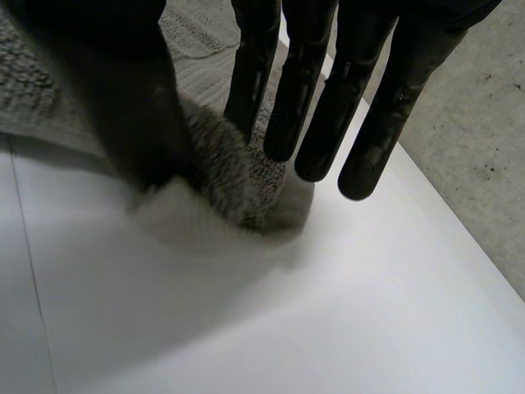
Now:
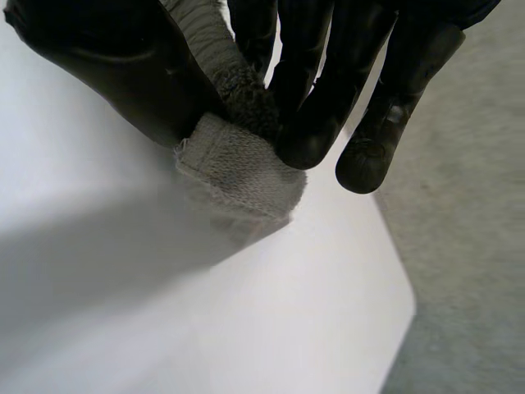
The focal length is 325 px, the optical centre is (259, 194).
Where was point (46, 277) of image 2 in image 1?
out of view
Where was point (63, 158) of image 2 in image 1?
out of view
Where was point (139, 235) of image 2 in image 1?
out of view
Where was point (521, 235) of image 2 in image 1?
out of view
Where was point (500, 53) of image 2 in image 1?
out of view
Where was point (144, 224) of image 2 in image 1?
out of view
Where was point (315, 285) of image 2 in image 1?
out of view
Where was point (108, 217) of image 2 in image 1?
out of view
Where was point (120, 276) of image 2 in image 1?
out of view
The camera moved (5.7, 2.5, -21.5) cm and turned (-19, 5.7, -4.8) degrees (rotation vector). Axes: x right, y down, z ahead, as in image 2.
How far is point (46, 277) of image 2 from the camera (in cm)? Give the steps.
Same point in image 1: out of view, so can't triangulate
Depth ≈ 23.1 cm
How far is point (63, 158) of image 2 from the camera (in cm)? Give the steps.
Same point in image 1: out of view, so can't triangulate
Depth ≈ 25.6 cm
